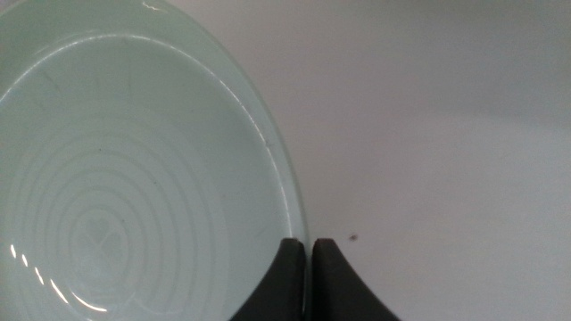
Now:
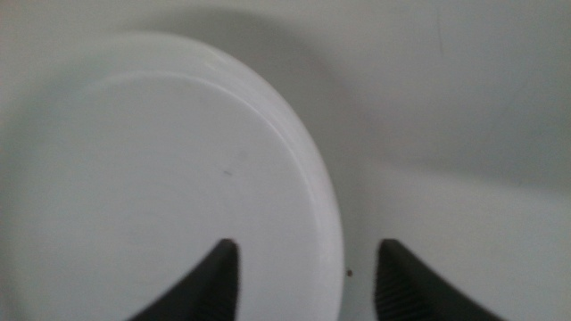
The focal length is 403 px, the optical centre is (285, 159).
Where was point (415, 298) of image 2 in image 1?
on the gripper
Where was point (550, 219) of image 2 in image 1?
[546, 174]
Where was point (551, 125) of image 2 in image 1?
[550, 82]
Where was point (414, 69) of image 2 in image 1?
[415, 31]
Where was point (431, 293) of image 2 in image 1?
on the gripper
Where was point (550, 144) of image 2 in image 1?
[548, 100]
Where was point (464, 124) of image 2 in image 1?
[464, 84]
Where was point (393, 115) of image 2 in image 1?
[395, 78]
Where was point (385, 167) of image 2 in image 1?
[388, 129]
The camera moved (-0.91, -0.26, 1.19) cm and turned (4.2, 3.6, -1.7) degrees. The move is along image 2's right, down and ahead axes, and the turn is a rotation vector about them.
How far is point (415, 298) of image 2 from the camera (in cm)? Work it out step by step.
Match in image 1: it moves with the camera, so can't triangulate
Depth ≈ 8.6 cm
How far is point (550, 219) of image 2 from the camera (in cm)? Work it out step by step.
Match in image 1: (546, 174)
Lens distortion: small
Corrected for the turn = (546, 174) rotated by (-4.2, -3.6, 1.7) degrees = (512, 210)
Parallax in x = 512 − 550 = -38 px
Pixels from centre = 512 − 285 = 227 px
Depth = (focal length × move right − pixels from centre × move ahead) ÷ parallax = (403 × (-0.91) − 227 × 1.19) ÷ (-38) = (-366.73 − 270.13) ÷ (-38) = -636.86 ÷ (-38) = 16.8 cm
